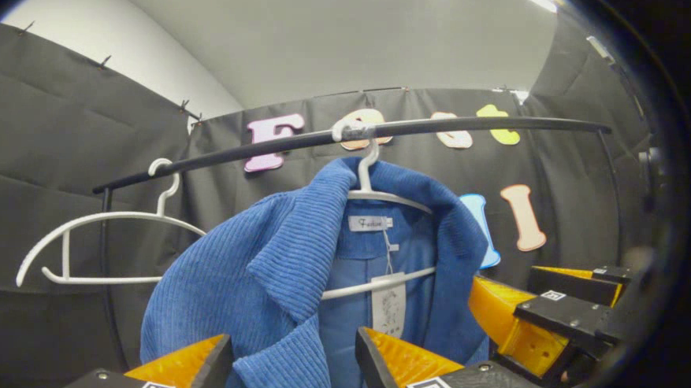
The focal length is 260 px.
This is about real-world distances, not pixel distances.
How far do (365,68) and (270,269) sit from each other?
8.244 ft

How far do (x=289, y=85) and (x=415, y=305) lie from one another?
8.734ft

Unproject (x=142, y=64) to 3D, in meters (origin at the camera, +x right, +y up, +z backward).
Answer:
(-1.237, 1.018, -1.033)

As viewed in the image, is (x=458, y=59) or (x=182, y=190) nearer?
(x=182, y=190)

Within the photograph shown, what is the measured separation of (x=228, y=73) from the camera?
2097mm

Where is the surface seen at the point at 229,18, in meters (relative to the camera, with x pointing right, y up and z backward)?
(-0.809, 1.679, -1.427)

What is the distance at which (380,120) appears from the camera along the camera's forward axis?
110.6 centimetres

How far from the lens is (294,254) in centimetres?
14.5

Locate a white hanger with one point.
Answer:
(378, 195)

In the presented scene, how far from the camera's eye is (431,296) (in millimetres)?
262

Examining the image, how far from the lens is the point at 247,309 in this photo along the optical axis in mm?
152

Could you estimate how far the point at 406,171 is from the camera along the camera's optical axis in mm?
274

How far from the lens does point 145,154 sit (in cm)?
86.5

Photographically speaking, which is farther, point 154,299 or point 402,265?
point 402,265

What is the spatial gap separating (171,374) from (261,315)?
3.63 inches

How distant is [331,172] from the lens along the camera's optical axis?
0.699ft

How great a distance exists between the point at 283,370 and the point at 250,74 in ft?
8.836
